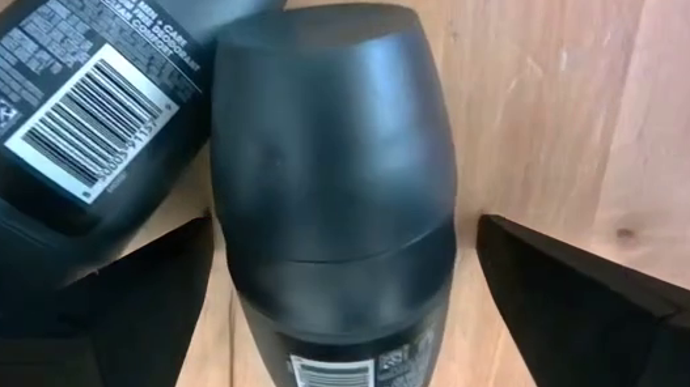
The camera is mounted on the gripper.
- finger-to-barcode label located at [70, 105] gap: 7.1 centimeters.
